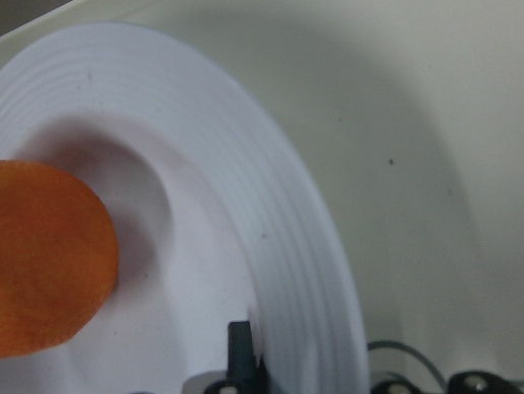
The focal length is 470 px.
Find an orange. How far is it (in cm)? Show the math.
Location: (12, 252)
Edges: (11, 161), (11, 356)
Apparent span = 356 - 161 = 195 px
True span ≈ 6.6 cm
Depth = focal length * true span / apparent span = 470 * 6.6 / 195 = 15.9 cm
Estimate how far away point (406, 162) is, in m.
0.147
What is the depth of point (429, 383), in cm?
14.2
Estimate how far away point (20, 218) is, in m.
0.157
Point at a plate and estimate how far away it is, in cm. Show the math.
Location: (210, 181)
Edges: (148, 29), (149, 391)
Apparent span = sqrt((149 - 148)^2 + (391 - 29)^2) = 362 px
True span ≈ 10.6 cm
Depth = focal length * true span / apparent span = 470 * 10.6 / 362 = 13.8 cm
